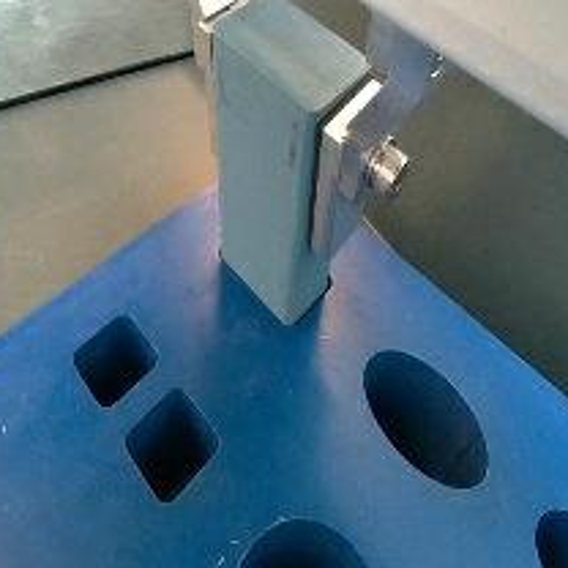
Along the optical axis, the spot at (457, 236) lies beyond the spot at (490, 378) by 2.8 inches.
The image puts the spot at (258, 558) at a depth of 5.0 inches.
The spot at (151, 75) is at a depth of 13.5 inches.
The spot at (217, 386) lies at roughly 5.7 inches from the camera.
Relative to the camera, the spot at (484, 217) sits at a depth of 8.8 inches.
